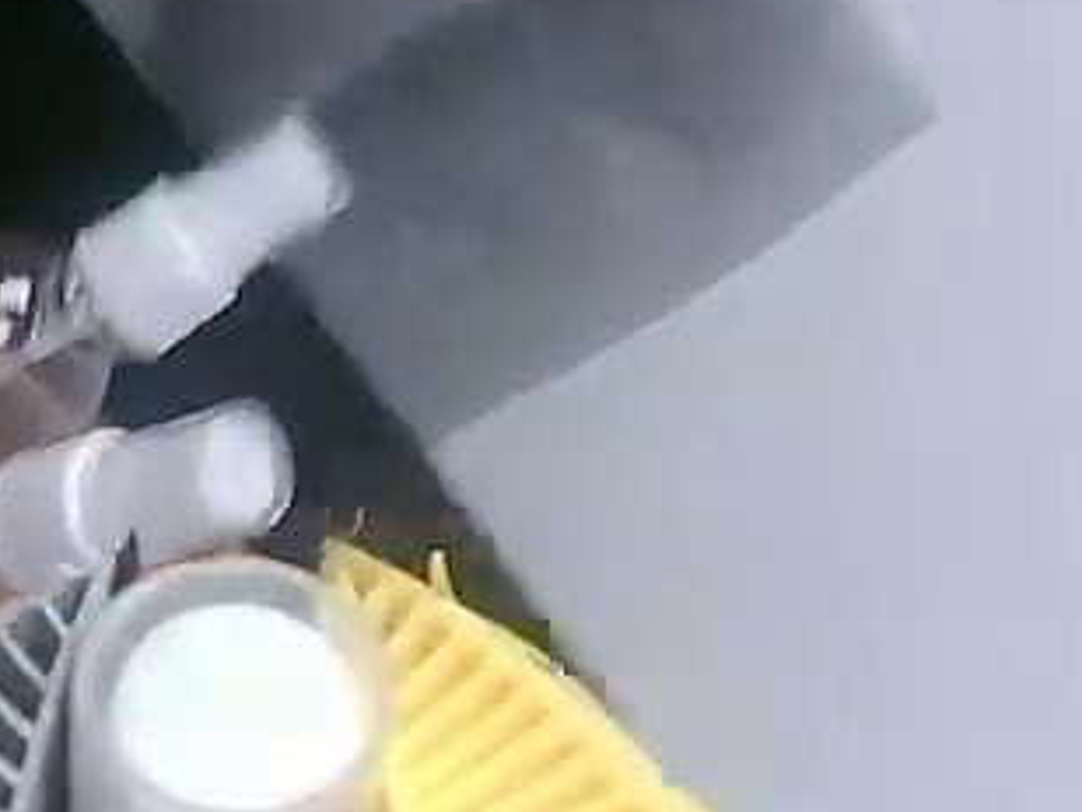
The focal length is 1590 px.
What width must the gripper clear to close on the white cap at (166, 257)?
0.019 metres
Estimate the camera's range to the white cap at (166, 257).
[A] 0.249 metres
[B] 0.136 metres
[A] 0.249 metres
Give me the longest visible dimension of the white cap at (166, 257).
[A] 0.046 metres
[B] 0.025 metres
[A] 0.046 metres
